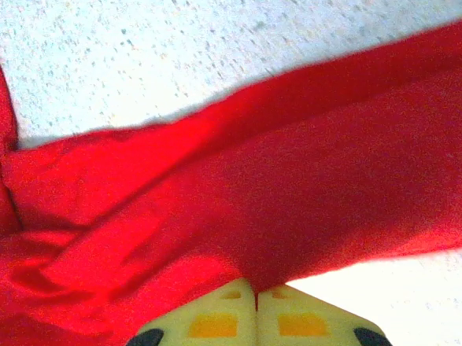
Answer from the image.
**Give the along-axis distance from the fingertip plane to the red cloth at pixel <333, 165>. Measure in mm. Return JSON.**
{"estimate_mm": 101}

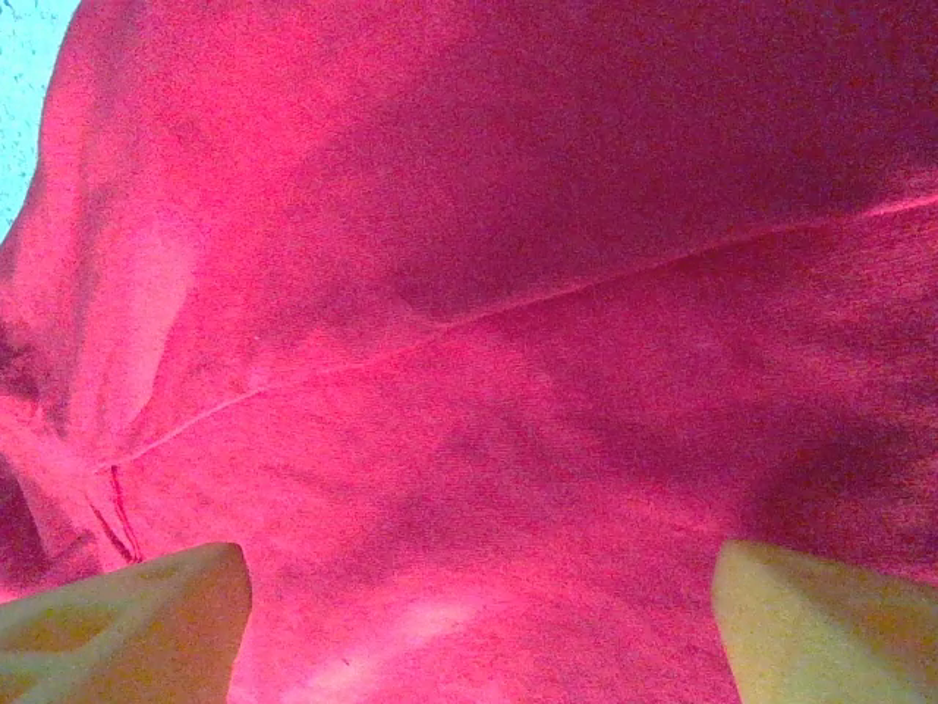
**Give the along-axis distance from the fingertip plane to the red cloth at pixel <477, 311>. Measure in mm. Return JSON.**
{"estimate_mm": 38}

